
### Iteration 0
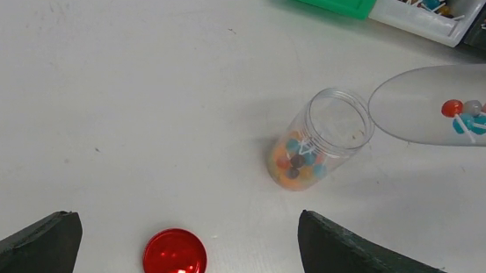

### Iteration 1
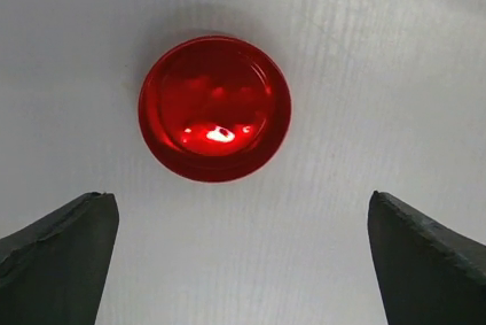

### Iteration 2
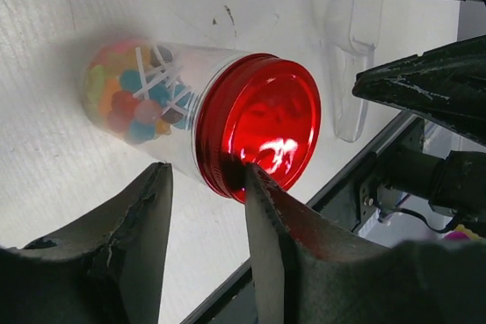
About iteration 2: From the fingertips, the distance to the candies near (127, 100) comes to 7 cm.
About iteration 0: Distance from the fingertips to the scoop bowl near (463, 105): 26 cm.
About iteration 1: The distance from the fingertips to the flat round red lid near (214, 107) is 8 cm.
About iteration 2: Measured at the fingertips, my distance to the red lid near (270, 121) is 3 cm.
